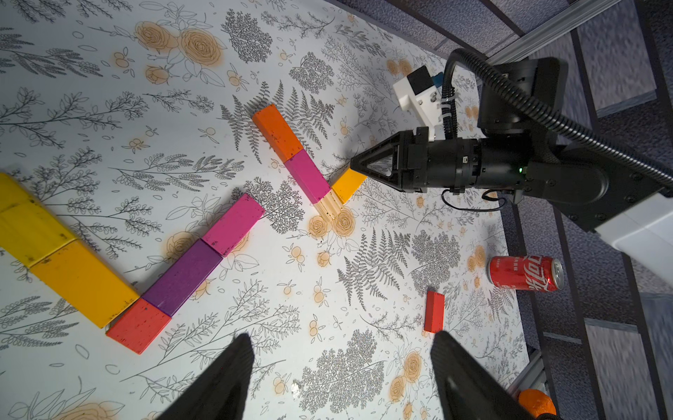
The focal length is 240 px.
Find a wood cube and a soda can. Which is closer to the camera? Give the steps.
Wood cube: pixel (328, 209), depth ≈ 30.5 cm
Soda can: pixel (524, 273), depth ≈ 46.4 cm
Compare the depths: 30.5 < 46.4
Closer to the camera: wood cube
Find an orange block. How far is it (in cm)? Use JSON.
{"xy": [279, 132], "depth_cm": 28.2}
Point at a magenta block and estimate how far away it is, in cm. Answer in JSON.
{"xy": [307, 177], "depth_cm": 29.5}
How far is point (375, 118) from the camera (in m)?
0.399
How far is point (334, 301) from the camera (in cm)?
30.7
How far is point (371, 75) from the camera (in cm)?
40.9
